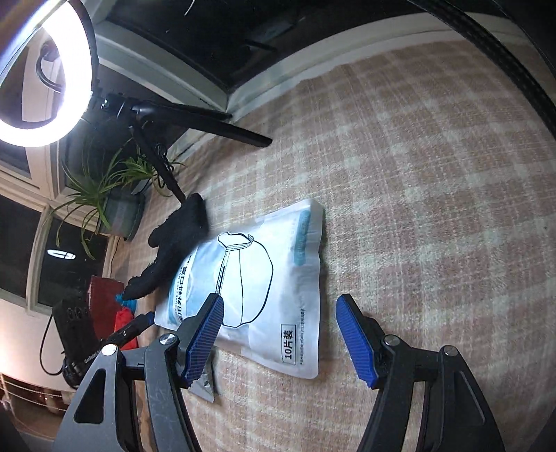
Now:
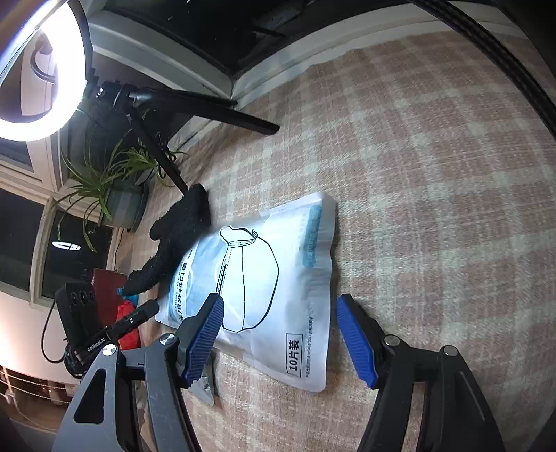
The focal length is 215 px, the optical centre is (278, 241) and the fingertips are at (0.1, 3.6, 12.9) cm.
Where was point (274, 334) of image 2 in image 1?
[270, 326]
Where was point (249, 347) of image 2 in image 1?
[247, 341]
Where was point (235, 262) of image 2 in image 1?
[233, 264]
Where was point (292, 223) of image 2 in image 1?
[284, 227]
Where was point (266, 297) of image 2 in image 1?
[262, 294]
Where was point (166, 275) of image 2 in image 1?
[165, 279]
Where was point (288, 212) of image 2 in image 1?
[280, 218]
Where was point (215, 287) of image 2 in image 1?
[214, 287]
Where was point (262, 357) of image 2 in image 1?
[259, 349]
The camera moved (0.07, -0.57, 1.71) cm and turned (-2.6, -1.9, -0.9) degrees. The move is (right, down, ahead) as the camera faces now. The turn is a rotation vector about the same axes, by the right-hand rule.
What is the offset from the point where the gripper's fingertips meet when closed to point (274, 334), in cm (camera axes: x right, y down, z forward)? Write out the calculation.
Same point in image 1: (270, 326)
Lens distortion: too large to triangulate
Depth ≈ 11.9 cm
Right of the camera ≈ -0.2 cm
Down from the camera ≈ 5.5 cm
From the fingertips = (right, down, depth) − fingertips = (-0.2, 5.5, 11.9) − (0.1, 3.6, 12.9) = (-0.3, 1.9, -1.0) cm
Would closing now pinch that exact spot? maybe
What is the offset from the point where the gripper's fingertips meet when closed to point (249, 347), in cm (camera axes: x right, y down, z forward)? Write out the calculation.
Same point in image 1: (247, 341)
Lens distortion: too large to triangulate
Depth ≈ 13.4 cm
Right of the camera ≈ -2.0 cm
Down from the camera ≈ 7.4 cm
From the fingertips = (right, down, depth) − fingertips = (-2.0, 7.4, 13.4) − (0.1, 3.6, 12.9) = (-2.1, 3.8, 0.5) cm
Would closing now pinch that exact spot? no
